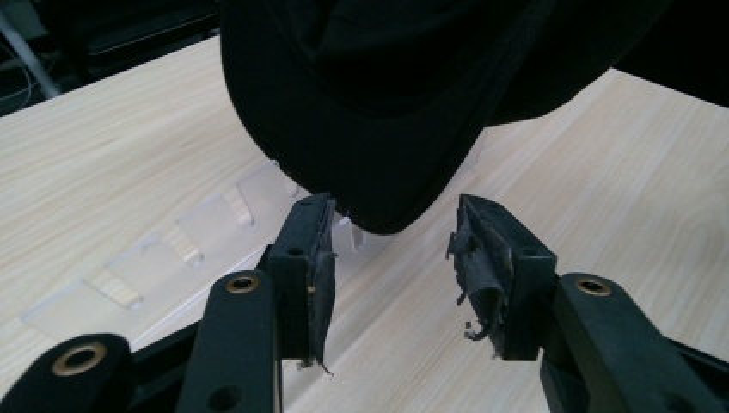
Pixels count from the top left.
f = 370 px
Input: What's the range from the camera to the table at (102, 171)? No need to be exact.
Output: Estimated at 324 millimetres.
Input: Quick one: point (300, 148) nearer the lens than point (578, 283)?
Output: No
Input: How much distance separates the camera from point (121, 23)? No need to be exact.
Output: About 943 millimetres.
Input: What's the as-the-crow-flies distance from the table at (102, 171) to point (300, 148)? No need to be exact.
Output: Estimated: 228 millimetres.
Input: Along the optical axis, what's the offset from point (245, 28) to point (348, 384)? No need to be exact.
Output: Looks like 30 millimetres.
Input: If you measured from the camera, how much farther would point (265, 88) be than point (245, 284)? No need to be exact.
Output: Roughly 122 millimetres farther from the camera.
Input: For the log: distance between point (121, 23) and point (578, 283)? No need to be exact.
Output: 1194 millimetres
